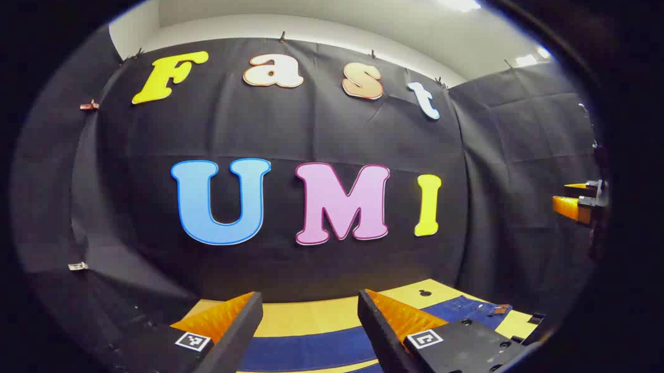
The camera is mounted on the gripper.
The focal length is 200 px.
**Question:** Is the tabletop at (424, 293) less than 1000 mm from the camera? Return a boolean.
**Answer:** True

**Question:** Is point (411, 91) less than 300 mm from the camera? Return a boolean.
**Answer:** False

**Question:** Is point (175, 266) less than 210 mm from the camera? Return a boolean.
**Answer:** False

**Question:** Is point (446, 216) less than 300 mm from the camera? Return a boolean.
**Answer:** False

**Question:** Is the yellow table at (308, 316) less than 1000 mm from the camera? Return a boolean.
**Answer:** True

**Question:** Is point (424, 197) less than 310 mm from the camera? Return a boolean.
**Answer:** False

